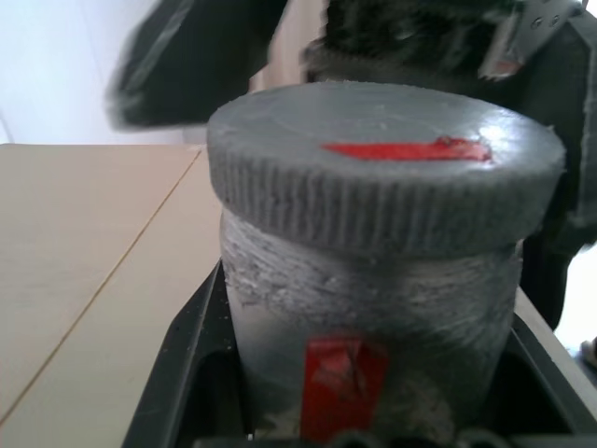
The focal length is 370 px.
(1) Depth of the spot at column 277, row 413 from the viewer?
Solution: Roughly 60 mm from the viewpoint.
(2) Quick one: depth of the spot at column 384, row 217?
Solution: I'd say 52 mm.
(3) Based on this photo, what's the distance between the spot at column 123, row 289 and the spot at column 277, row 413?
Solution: Close to 306 mm.
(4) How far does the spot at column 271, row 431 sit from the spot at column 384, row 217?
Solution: Around 41 mm, point to point.
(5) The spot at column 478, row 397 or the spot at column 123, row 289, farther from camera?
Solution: The spot at column 123, row 289, I'd say.
